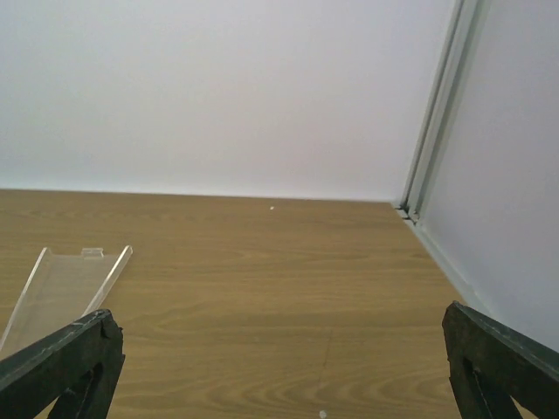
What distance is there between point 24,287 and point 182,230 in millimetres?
157

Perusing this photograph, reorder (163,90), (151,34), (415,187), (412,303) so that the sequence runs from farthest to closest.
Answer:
1. (415,187)
2. (163,90)
3. (151,34)
4. (412,303)

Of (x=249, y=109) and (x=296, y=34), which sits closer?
(x=296, y=34)

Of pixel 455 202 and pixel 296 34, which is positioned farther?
pixel 455 202

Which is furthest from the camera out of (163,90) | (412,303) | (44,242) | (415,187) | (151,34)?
(415,187)

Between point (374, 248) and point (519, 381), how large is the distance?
13.37 inches

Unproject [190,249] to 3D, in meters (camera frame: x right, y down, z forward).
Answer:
(-0.097, 0.041, 0.368)

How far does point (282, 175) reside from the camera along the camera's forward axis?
1.673 ft

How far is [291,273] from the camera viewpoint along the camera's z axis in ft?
1.135

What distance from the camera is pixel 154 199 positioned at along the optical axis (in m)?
0.457

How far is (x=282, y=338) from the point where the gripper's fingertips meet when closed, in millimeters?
190

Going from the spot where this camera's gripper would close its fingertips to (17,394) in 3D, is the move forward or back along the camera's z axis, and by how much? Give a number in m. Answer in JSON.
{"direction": "back", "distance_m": 0.036}

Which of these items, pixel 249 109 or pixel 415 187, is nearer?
pixel 249 109

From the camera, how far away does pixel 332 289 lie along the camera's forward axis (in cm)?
33.0

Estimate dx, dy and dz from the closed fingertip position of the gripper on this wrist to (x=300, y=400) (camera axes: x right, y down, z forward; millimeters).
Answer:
(12, 95, 133)

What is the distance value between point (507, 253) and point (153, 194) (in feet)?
1.433

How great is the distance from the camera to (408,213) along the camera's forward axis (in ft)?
1.760

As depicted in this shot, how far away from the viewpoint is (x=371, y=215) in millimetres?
469

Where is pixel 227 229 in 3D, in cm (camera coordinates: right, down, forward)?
(-6.4, 2.2, 40.9)

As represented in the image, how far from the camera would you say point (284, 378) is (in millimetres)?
242

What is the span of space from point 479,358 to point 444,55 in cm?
46.7

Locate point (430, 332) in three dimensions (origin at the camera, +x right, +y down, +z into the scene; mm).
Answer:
(128, 104, 291)

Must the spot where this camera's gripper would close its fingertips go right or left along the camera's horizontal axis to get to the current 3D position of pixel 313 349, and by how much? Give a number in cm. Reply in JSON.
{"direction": "right", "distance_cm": 2.5}

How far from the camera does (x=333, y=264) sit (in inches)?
14.32

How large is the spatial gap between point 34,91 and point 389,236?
0.478 meters

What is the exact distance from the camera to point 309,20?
1.354ft

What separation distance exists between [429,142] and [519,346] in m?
0.468
